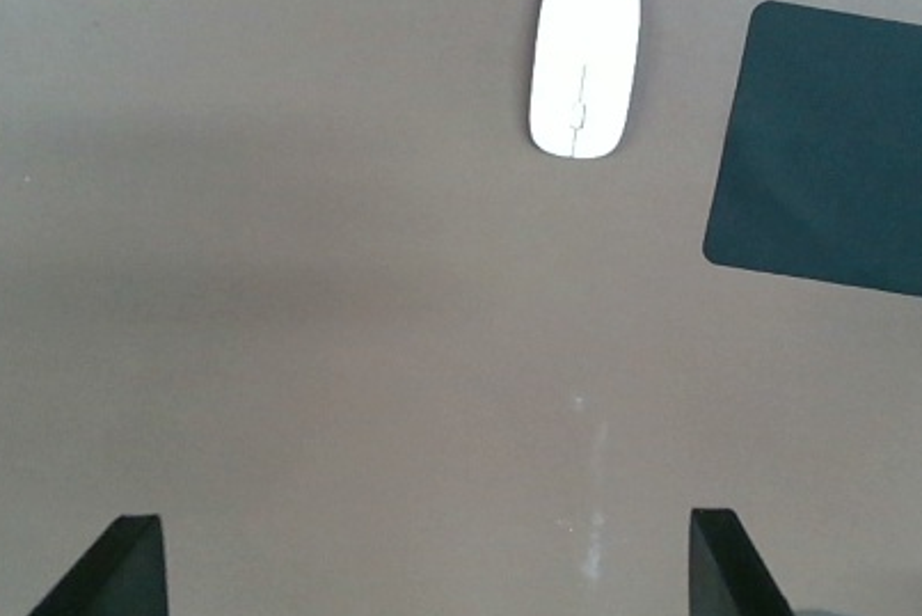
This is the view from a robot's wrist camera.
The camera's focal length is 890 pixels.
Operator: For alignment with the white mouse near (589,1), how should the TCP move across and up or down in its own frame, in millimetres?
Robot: Right 68 mm, up 142 mm.
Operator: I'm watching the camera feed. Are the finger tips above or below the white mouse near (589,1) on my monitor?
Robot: Below.
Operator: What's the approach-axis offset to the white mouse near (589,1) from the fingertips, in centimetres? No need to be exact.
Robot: 36 cm.
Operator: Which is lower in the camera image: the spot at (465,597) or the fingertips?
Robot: The spot at (465,597).
